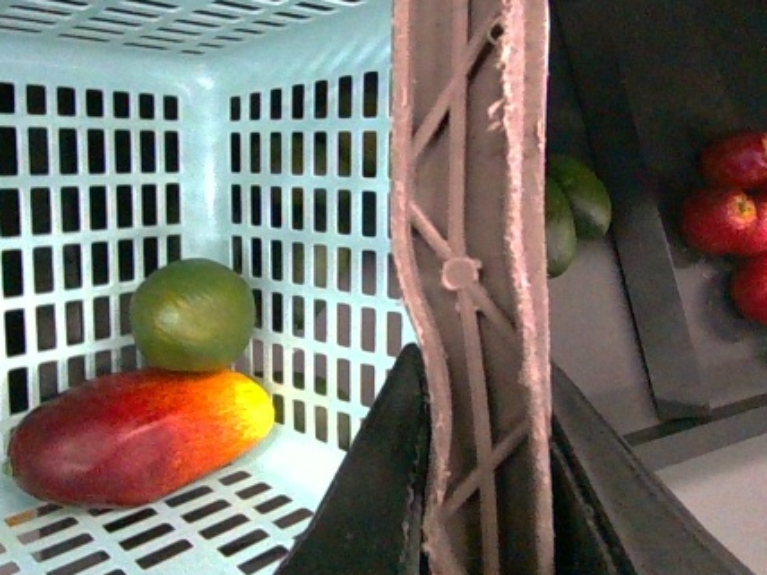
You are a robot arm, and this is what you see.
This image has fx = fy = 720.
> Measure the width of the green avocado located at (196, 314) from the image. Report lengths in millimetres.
58 millimetres
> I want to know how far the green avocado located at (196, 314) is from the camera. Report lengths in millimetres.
329 millimetres
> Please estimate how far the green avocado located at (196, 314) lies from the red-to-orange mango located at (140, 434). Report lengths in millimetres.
57 millimetres
